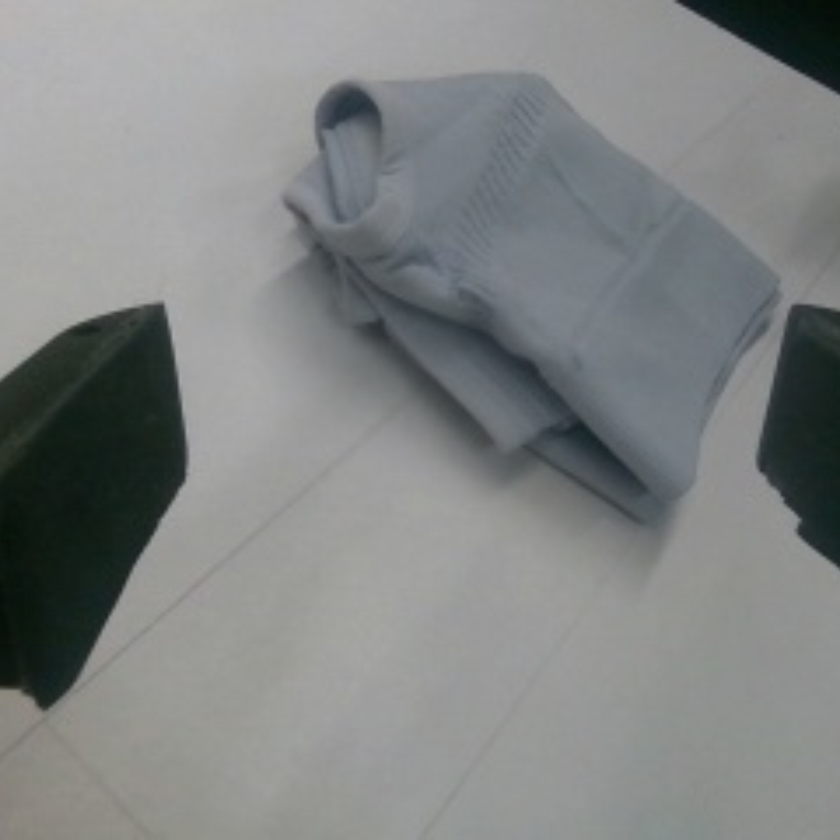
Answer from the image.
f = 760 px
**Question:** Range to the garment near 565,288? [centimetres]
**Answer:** 27.3

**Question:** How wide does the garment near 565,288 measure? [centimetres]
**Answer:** 18.1

